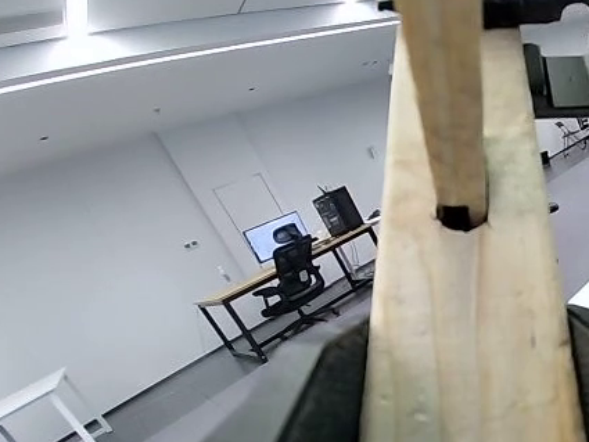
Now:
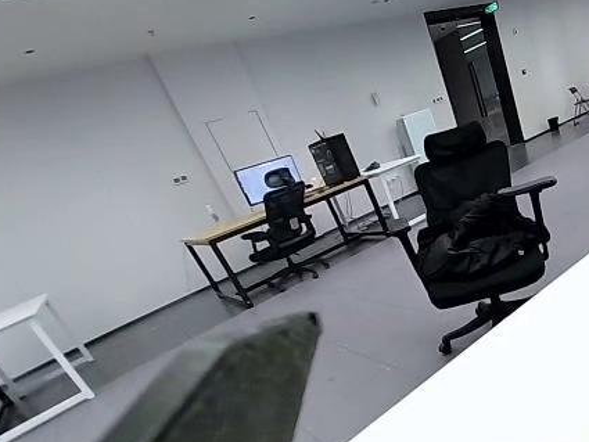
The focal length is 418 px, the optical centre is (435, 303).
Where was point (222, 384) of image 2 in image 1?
on the gripper
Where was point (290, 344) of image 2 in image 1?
on the gripper
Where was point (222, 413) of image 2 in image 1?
on the gripper
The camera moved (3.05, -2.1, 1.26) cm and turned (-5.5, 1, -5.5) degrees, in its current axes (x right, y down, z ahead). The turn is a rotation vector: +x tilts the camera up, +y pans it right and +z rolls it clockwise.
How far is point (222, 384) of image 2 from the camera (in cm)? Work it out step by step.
In image 1: it moves with the camera, so can't triangulate
Depth by eye ≈ 6.3 cm
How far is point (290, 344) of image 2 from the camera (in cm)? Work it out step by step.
In image 1: it moves with the camera, so can't triangulate
Depth by eye ≈ 8.4 cm
